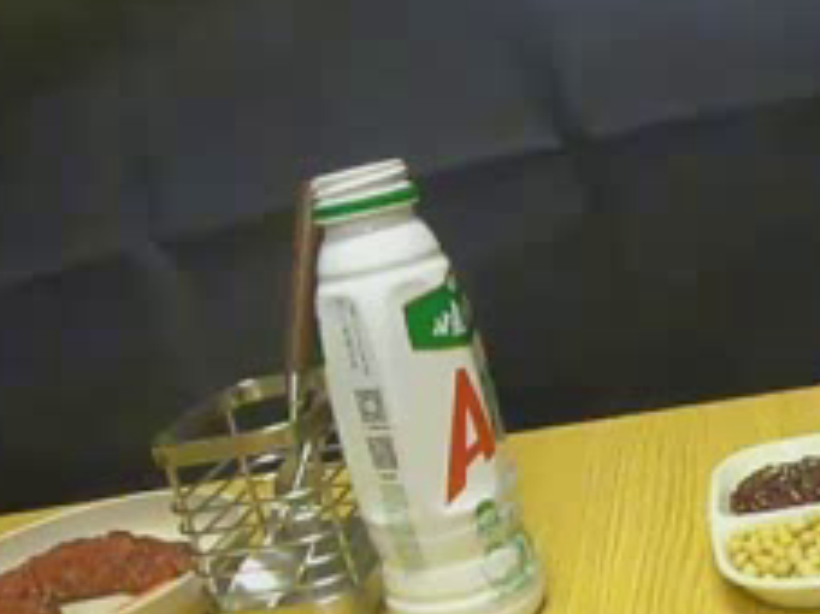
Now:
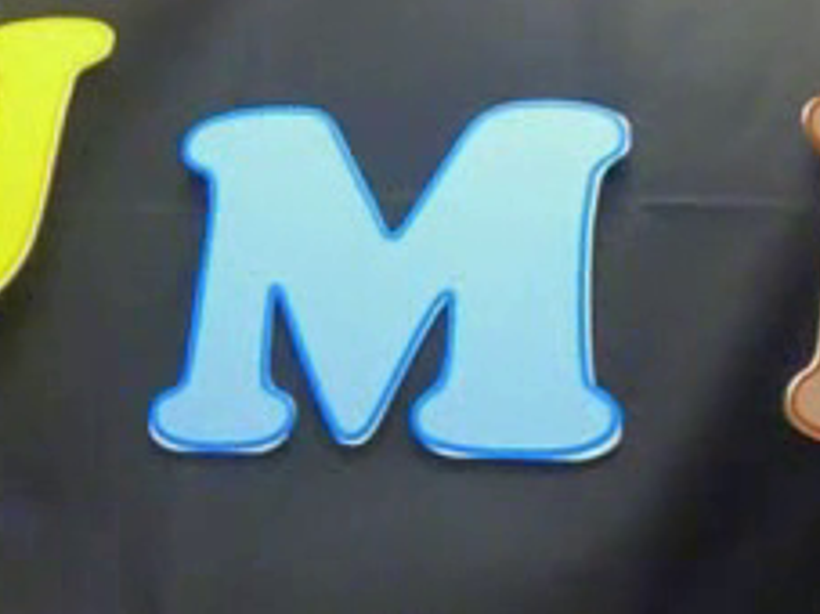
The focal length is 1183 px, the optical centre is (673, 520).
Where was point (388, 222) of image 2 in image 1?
out of view
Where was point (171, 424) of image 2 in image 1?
out of view
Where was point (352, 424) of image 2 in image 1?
out of view
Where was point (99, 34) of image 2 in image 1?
out of view
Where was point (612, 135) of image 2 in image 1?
out of view
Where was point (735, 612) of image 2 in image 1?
out of view
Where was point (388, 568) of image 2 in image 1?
out of view
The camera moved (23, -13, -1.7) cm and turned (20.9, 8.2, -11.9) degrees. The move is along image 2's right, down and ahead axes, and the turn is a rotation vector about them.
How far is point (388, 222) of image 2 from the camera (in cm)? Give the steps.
Match in image 1: out of view, so can't triangulate
Depth ≈ 82.8 cm
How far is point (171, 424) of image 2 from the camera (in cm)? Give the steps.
Match in image 1: out of view, so can't triangulate
Depth ≈ 79.6 cm
